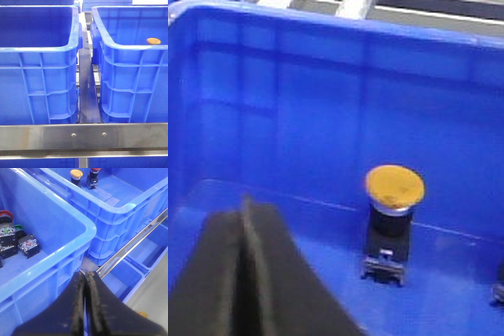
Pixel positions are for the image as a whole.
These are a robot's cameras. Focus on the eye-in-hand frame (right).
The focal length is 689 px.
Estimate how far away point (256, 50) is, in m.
0.474
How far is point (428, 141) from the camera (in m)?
0.462
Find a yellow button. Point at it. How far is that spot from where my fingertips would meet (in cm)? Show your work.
Where the fingertips would meet: pixel (242, 260), depth ≈ 11.7 cm
Yellow button: pixel (394, 189), depth ≈ 43.4 cm
Forward = object depth − fingertip depth = 43.4 − 11.7 = 31.7 cm
Right of the fingertips ≈ 9.7 cm
Down from the fingertips ≈ 4.2 cm
Straight-line distance = √(forward² + right² + down²) = √(31.7² + 9.7² + 4.2²) = 33.4 cm
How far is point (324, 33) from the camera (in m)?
0.451
